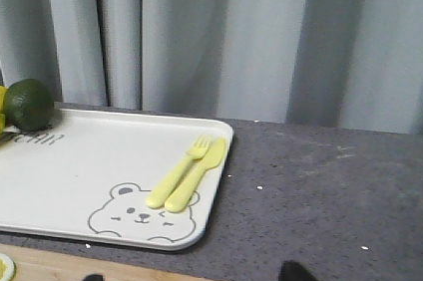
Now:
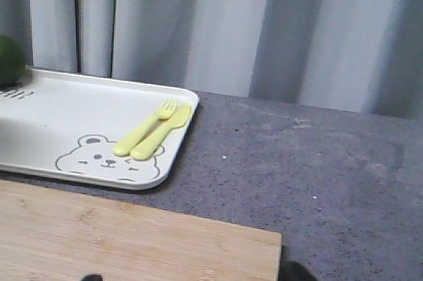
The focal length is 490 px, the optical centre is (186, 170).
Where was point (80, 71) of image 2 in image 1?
[109, 104]
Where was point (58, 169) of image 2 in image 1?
[91, 229]
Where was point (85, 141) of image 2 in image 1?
[117, 192]
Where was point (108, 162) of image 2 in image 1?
[141, 217]
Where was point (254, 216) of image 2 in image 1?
hidden
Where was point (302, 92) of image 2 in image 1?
[343, 112]
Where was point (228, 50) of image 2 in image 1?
[261, 74]
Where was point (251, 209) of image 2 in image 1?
hidden
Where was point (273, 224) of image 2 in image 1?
out of view
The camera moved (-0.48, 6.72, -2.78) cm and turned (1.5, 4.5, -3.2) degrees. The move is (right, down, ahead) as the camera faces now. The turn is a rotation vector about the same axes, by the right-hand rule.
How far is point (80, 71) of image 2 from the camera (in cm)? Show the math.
Match in image 1: (109, 104)
Lens distortion: small
With the camera's turn undone = (109, 104) rotated by (-1.5, -4.5, 3.2) degrees = (73, 111)
Disparity in y = 111 - 71 = 40 px
Pixels from centre = 111 - 170 = -59 px
Depth = (focal length × move down - pixels from centre × move ahead) / disparity = (490 × 6.72 - (-59) × (-2.78)) / 40 = (3292.8 - 164.02) / 40 = 3128.78 / 40 = 78.2 cm
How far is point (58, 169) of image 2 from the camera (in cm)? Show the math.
Match in image 1: (91, 229)
Lens distortion: small
With the camera's turn undone = (91, 229) rotated by (-1.5, -4.5, 3.2) degrees = (46, 237)
Disparity in y = 237 - 169 = 68 px
Pixels from centre = 237 - 170 = 67 px
Depth = (focal length × move down - pixels from centre × move ahead) / disparity = (490 × 6.72 - 67 × (-2.78)) / 68 = (3292.8 - (-186.26)) / 68 = 3479.06 / 68 = 51.2 cm
